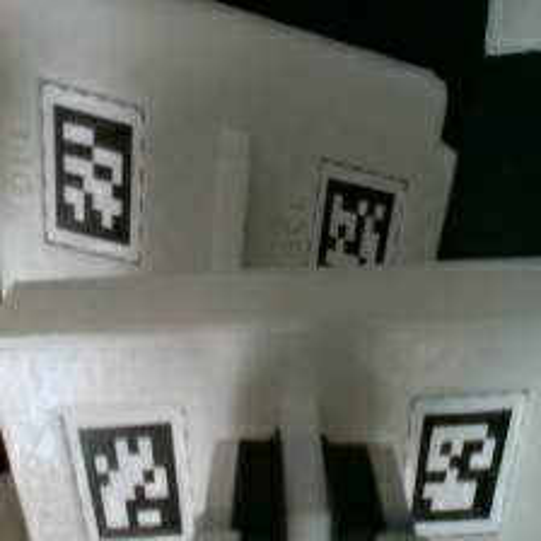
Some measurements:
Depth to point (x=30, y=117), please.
0.100 metres

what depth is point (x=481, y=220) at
0.128 metres

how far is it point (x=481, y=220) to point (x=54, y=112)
0.130 metres

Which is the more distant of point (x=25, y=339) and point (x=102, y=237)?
point (x=102, y=237)

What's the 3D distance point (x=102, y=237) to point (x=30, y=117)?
0.025 metres

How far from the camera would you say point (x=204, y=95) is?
0.101 metres

